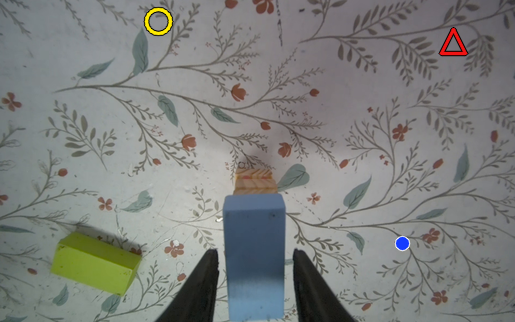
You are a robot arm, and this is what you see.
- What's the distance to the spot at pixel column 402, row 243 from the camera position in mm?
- Depth: 179 millimetres.
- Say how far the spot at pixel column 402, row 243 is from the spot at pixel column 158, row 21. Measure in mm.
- I'd say 272 millimetres.
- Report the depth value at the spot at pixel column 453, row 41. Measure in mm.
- It's roughly 137 millimetres from the lens.
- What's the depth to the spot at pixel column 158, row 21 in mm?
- Maybe 123 millimetres.
